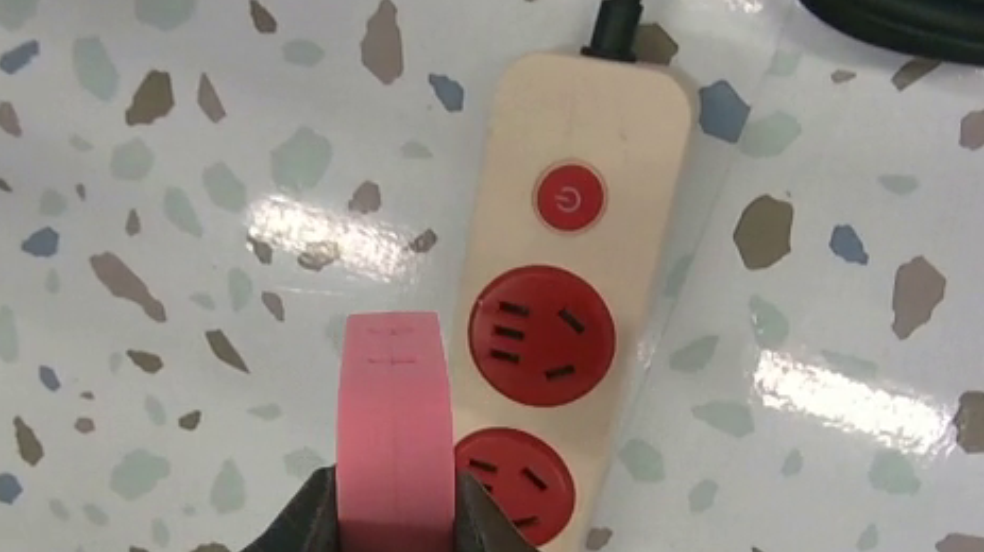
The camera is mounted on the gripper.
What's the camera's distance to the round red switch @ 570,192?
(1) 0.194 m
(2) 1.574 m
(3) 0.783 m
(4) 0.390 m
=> 1
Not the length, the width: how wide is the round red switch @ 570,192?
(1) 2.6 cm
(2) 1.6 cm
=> 2
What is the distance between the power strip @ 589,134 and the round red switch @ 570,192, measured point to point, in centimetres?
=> 1.3 cm.
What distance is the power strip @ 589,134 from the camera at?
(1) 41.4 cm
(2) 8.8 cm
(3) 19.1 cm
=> 3
